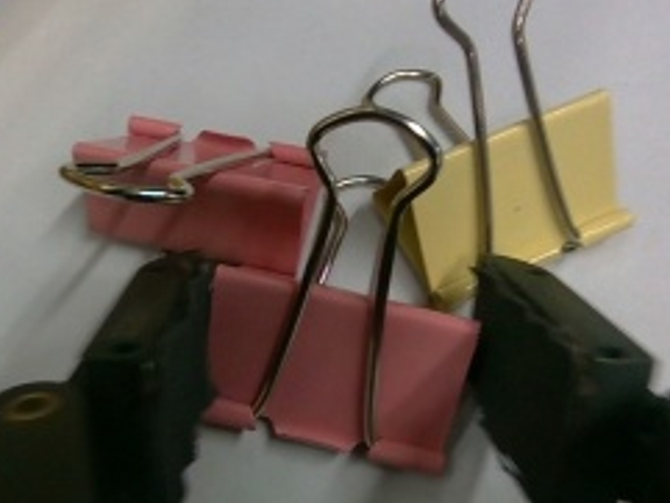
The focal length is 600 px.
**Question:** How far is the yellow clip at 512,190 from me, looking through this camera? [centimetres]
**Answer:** Roughly 11.1cm from the viewpoint.

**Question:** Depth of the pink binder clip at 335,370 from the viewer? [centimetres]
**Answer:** The depth is 8.6cm.

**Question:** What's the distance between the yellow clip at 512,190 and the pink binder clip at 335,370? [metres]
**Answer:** roughly 0.049m

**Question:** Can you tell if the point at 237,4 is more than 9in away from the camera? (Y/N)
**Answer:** N.

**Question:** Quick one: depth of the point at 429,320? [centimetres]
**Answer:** Roughly 8.4cm from the viewpoint.

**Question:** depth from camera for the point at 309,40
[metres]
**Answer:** That's 0.141m.

